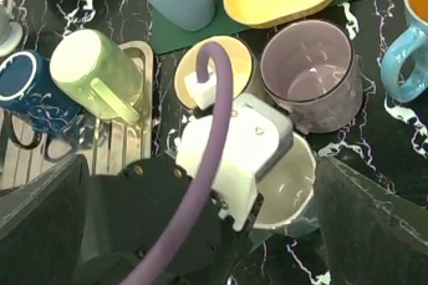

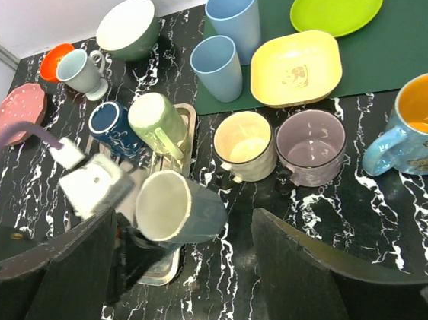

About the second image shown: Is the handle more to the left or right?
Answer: right
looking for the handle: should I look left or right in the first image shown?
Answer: left
